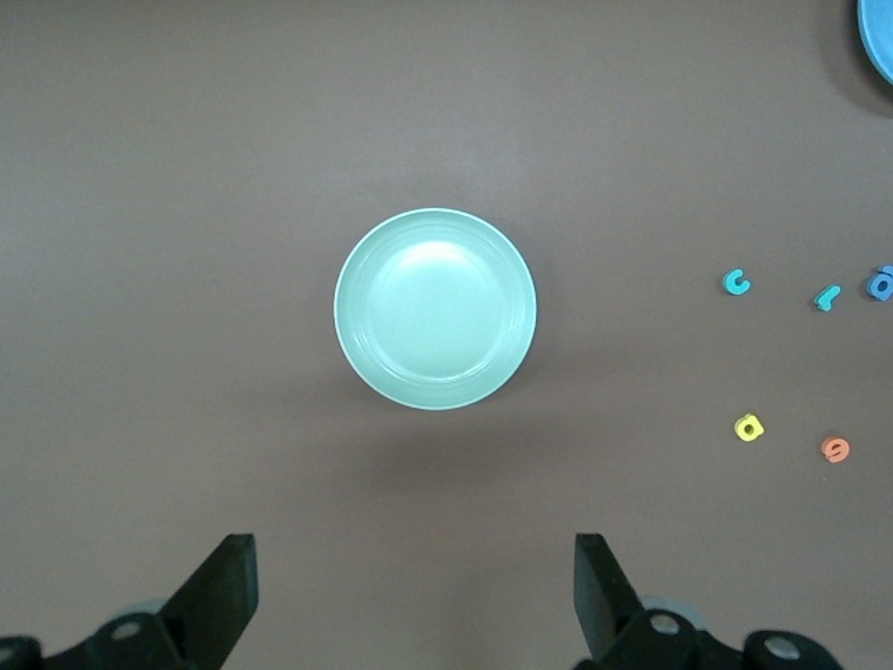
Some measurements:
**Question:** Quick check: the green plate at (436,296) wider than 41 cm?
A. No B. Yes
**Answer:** A

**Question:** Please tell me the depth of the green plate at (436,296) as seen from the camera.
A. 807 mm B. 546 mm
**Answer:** B

